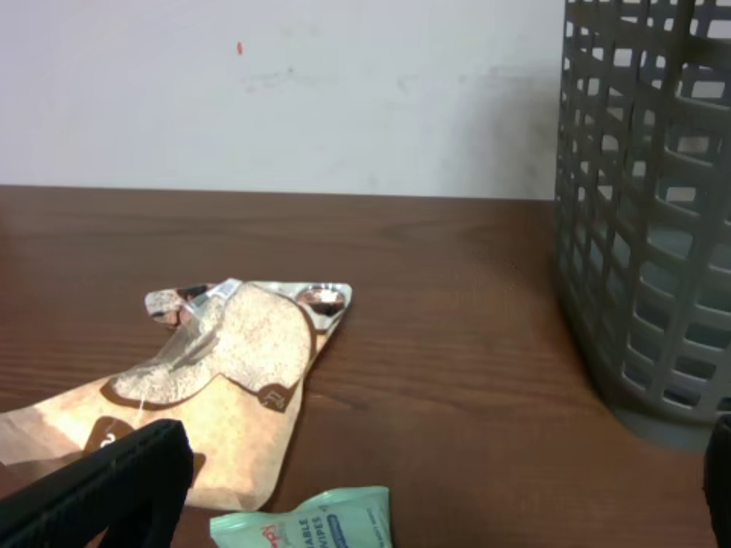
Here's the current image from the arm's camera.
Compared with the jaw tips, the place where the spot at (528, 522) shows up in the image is lower.
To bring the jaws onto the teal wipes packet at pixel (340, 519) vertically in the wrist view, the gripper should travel 12.8cm down.
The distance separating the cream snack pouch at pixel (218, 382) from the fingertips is 25.1cm.
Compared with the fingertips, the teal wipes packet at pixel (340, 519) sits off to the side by 3.8cm left.
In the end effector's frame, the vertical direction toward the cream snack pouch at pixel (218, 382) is down.
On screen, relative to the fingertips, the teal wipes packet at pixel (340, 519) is lower.
